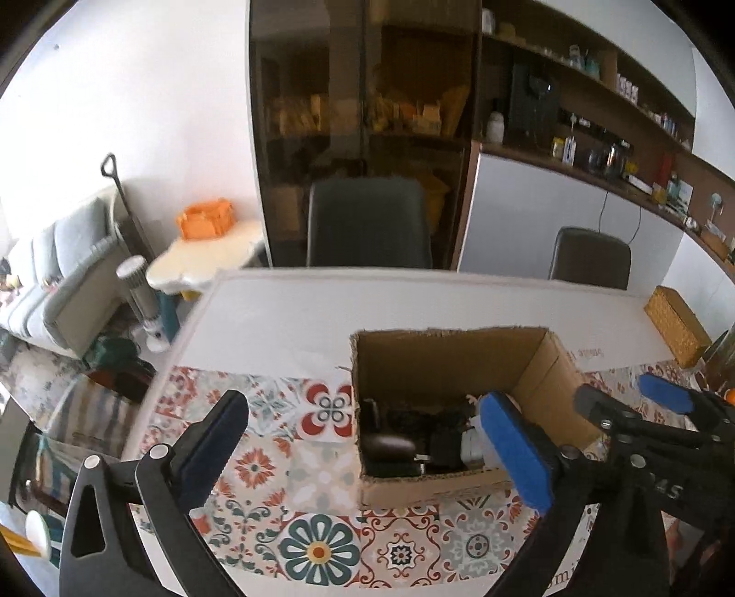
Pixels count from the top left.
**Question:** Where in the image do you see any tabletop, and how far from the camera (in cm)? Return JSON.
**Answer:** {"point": [285, 316], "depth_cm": 51.0}

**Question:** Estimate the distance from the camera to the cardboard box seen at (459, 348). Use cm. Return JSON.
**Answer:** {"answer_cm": 28.8}

